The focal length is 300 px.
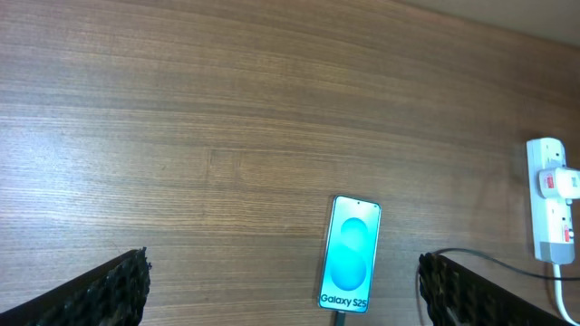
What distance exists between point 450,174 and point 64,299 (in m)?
0.503

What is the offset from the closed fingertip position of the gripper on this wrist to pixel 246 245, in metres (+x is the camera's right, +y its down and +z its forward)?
(-0.054, 0.069, 0.271)

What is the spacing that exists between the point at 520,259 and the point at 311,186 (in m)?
0.374

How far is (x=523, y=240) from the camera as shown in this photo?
0.480 meters

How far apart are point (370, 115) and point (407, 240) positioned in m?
0.192

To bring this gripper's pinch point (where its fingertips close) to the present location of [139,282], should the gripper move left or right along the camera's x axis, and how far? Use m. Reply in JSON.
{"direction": "left", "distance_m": 0.047}

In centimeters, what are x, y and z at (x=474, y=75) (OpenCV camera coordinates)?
(32.4, -15.6, 51.4)

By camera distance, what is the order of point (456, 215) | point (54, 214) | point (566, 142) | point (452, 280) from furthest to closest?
point (566, 142)
point (456, 215)
point (54, 214)
point (452, 280)

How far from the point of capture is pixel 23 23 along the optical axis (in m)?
0.343

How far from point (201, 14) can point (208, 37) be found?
35 millimetres

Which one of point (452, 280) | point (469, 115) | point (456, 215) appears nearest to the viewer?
point (452, 280)

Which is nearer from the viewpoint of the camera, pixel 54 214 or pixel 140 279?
pixel 140 279

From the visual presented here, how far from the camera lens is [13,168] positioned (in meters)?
0.317

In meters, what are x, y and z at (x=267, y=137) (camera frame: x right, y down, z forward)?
(-0.031, -0.036, 0.397)

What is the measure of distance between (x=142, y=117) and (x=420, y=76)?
16.70 inches

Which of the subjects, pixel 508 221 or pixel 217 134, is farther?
pixel 508 221

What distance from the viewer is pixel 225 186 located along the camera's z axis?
37.1cm

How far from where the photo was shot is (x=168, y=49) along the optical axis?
0.382 metres

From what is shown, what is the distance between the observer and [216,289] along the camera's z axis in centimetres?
34.9

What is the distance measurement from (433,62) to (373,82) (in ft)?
0.418

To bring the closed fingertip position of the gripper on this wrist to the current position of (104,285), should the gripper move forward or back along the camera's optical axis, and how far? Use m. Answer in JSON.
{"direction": "back", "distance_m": 0.020}

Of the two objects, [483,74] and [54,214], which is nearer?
[54,214]

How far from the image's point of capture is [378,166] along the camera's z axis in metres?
0.433

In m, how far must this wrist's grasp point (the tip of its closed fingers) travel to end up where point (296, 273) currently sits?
0.301

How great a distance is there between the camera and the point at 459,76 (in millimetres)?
504

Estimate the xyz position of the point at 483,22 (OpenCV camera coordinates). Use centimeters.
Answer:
(36.0, -26.5, 54.2)

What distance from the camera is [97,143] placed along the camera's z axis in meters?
0.342
